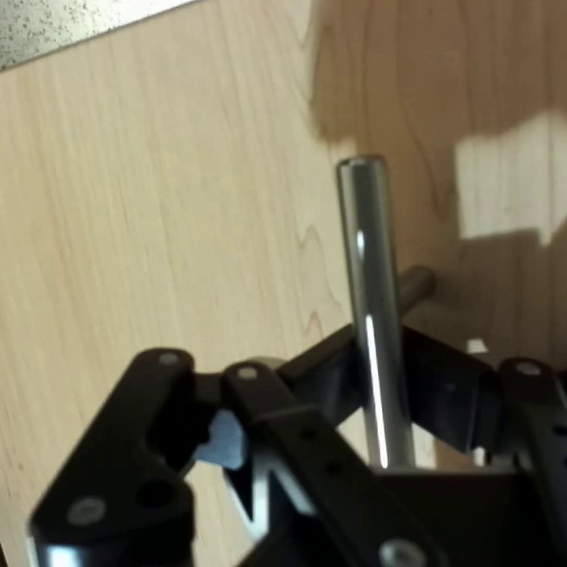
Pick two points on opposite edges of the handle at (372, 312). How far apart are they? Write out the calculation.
Real size ≈ 1.1 cm
Edge pixels: (353, 315), (400, 310)
Size in the image = √((400 - 353)² + (315 - 310)²) = 47 px
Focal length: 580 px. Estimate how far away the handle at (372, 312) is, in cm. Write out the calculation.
Depth = focal length · real size / size in the image = 580 · 1.1 / 47 = 13.6 cm
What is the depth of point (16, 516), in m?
0.407
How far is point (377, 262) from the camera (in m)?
0.135
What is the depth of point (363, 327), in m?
0.139
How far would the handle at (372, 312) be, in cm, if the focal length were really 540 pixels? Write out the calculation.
Depth = focal length · real size / size in the image = 540 · 1.1 / 47 = 12.6 cm
